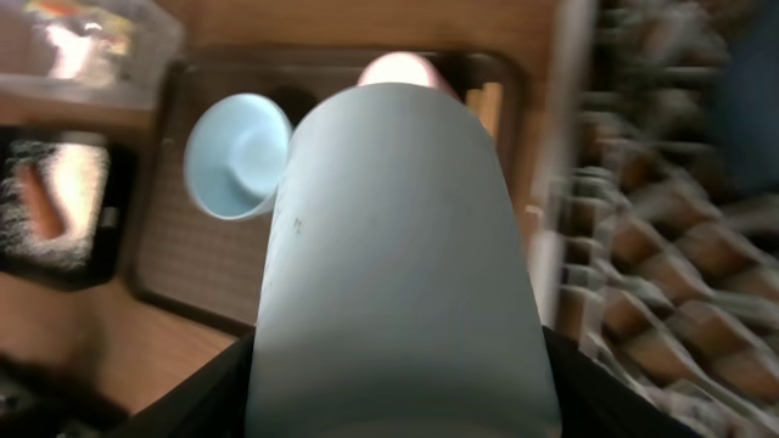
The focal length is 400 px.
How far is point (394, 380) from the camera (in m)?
0.06
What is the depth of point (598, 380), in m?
0.07
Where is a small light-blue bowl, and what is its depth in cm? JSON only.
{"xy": [241, 133], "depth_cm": 41.5}
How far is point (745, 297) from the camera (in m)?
0.26
